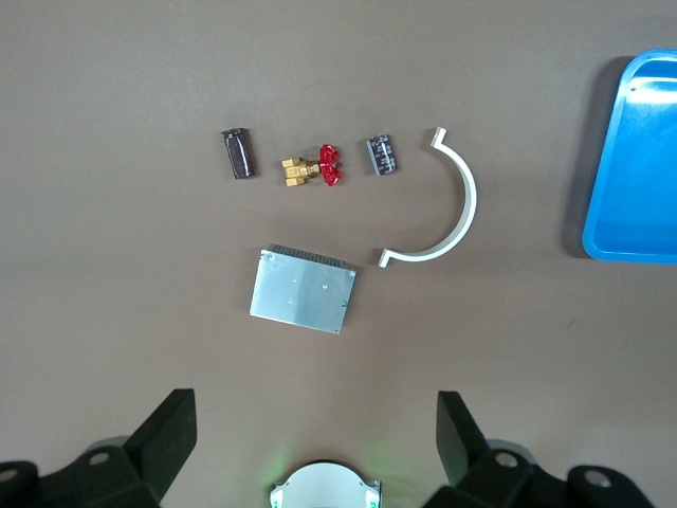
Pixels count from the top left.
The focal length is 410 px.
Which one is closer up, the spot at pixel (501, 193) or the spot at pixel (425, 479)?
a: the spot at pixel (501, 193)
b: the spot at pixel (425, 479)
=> a
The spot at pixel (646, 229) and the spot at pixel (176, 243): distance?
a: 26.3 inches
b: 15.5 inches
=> a
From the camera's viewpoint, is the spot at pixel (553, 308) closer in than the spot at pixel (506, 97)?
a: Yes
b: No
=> b
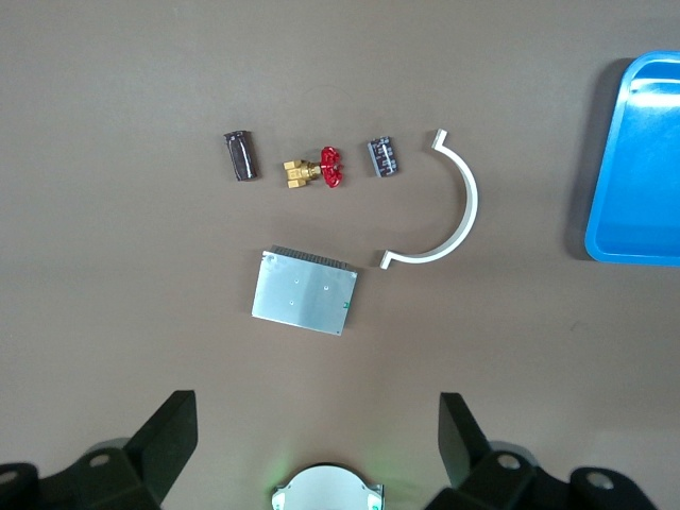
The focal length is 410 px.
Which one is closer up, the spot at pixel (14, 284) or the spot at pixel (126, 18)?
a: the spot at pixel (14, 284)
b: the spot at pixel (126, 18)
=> b
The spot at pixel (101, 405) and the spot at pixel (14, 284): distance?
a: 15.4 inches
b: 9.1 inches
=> b
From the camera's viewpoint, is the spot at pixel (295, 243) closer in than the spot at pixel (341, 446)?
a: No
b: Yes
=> b
